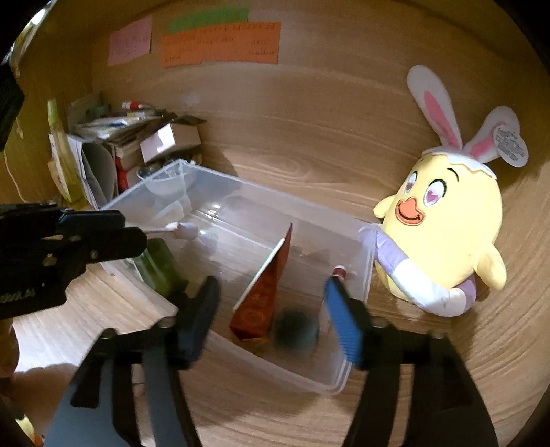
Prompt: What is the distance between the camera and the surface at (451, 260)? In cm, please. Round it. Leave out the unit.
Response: 14

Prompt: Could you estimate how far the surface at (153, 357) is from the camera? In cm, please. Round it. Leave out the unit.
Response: 5

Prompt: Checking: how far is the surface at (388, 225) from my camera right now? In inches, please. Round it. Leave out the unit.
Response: 8

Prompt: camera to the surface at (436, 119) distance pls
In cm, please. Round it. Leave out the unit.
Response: 17

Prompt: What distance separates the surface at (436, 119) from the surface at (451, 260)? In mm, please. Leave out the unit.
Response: 164

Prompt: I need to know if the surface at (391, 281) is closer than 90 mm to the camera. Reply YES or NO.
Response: NO.

